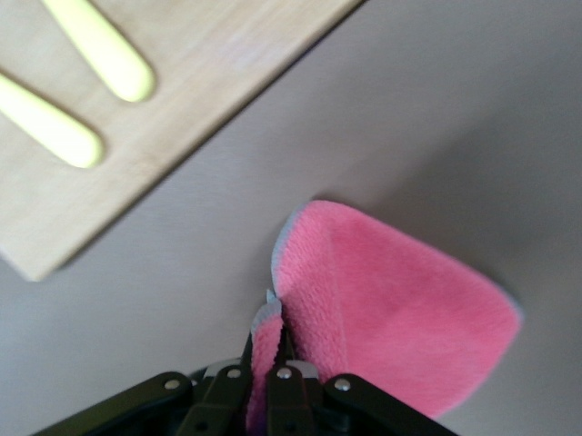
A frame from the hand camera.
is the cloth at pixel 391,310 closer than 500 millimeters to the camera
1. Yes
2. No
1
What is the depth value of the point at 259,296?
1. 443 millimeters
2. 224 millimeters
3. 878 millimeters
2
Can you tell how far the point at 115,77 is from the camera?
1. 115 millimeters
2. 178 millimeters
2
